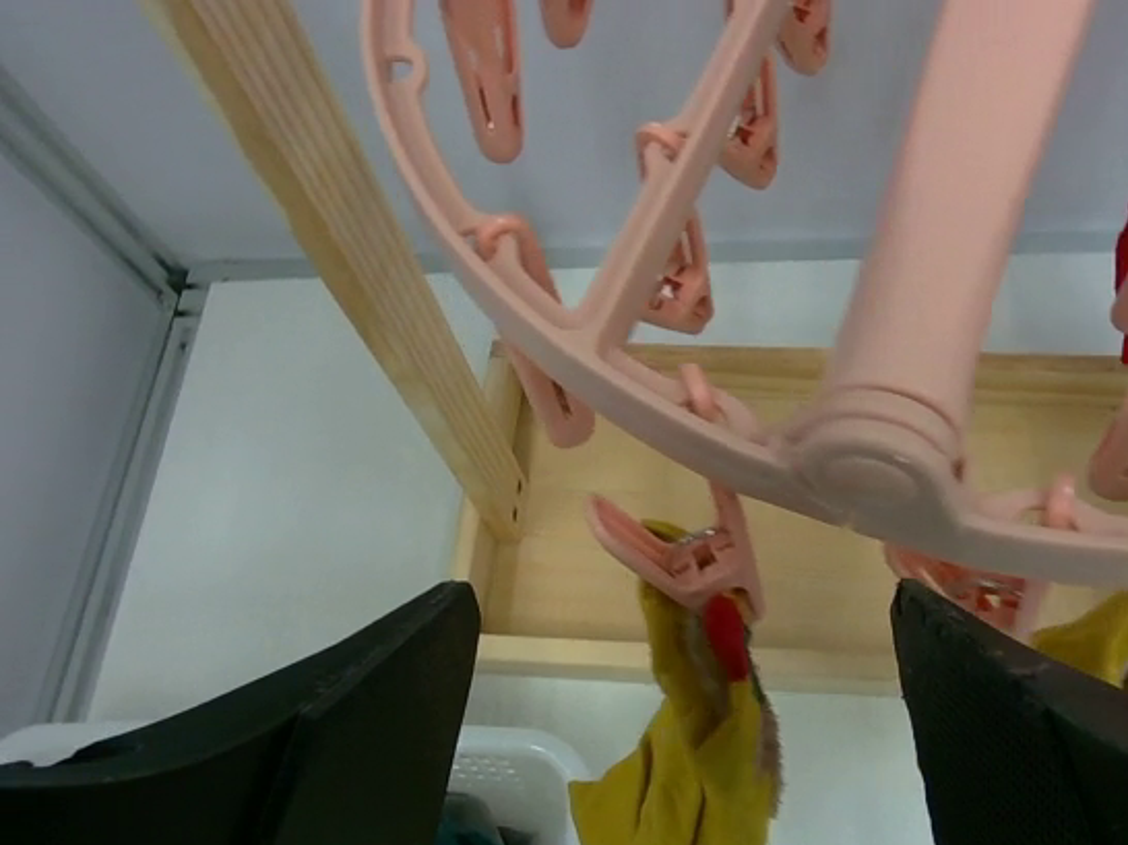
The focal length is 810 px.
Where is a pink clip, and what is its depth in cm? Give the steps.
Location: (492, 133)
Edges: (459, 82), (519, 77)
Size in pixels = sqrt((519 - 459)^2 + (82 - 77)^2) = 60 px
True size ≈ 1.9 cm
Distance = focal length * true size / size in pixels = 810 * 1.9 / 60 = 25.6 cm
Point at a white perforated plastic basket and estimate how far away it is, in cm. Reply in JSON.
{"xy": [517, 769], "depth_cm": 44.9}
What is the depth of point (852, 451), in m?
0.127
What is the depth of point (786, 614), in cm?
55.1
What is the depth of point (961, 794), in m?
0.108
